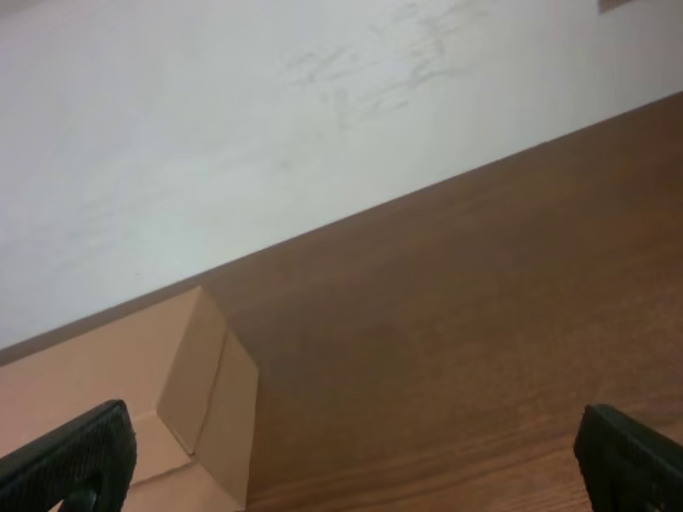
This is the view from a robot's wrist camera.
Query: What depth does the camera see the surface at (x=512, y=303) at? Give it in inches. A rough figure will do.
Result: approx. 14 in
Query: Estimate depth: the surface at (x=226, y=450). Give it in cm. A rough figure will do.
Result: approx. 31 cm
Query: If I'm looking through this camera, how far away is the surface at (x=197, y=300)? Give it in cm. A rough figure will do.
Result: approx. 36 cm
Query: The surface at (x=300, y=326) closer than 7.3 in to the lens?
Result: no
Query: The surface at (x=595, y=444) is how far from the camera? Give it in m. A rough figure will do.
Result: approx. 0.09 m
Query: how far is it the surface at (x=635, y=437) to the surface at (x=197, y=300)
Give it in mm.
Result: approx. 322 mm
